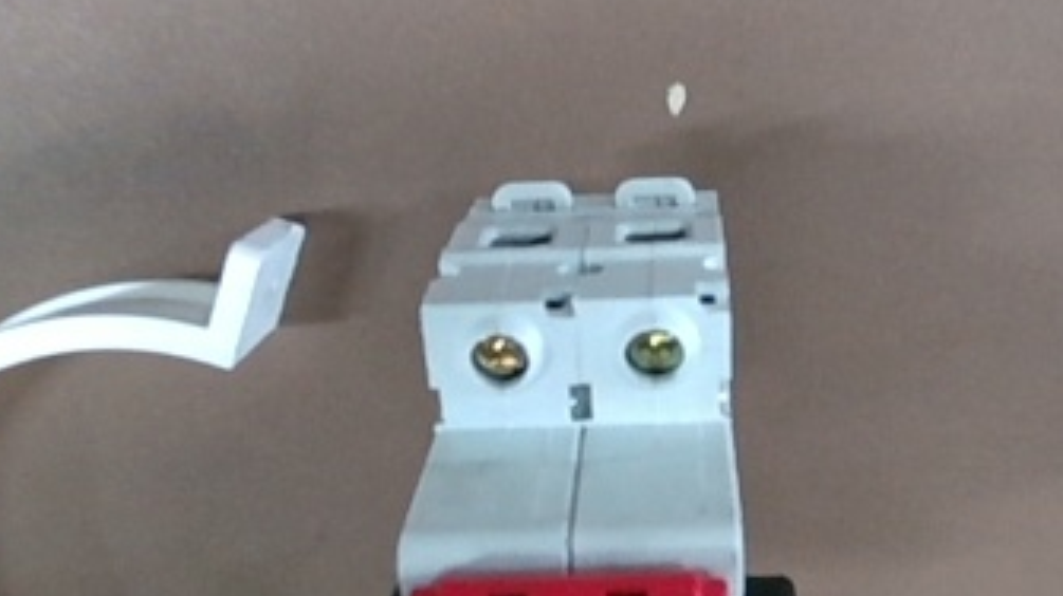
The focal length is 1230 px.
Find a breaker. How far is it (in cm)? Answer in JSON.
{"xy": [572, 546], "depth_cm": 12.8}
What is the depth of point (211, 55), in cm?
20.8
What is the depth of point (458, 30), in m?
0.205
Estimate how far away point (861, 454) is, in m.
0.220
